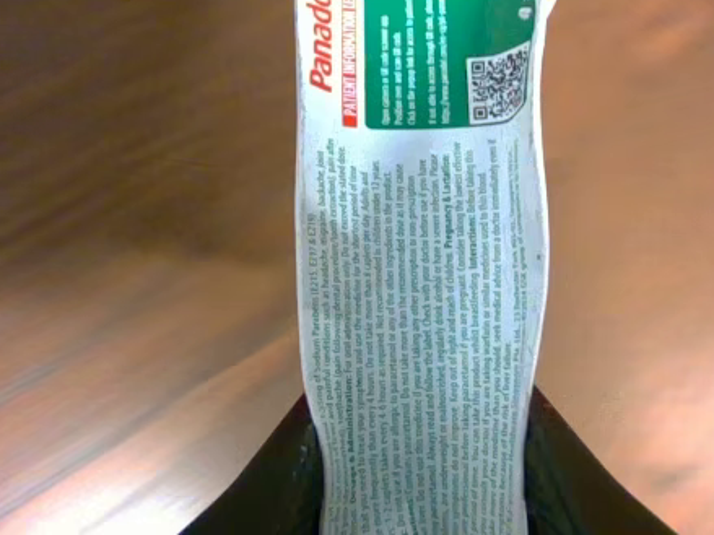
For the jaws to point directly at the packet at 425,241, the camera frame direction is up.
The sideways correction needed to align the end effector with the packet at 425,241 is 0.2 cm right.
The camera sees the packet at 425,241 at a depth of 7.6 cm.
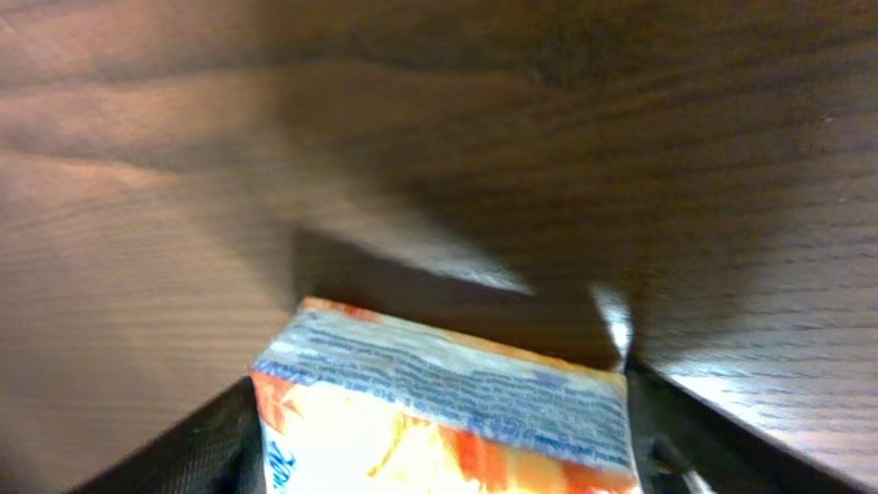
The sideways correction needed to align the end effector with the packet at 409,409 is 0.4 cm left.
The camera sees the packet at 409,409 at a depth of 7.6 cm.
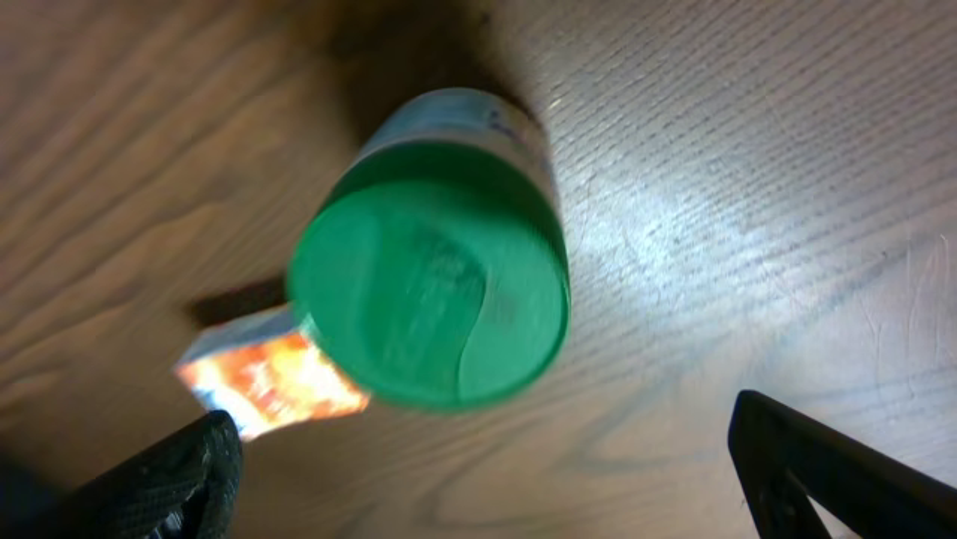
The sideways correction needed to align the end effector with the green-lidded jar at 429,294 is 1.0 cm left.
The camera sees the green-lidded jar at 429,294 at a depth of 11.2 cm.
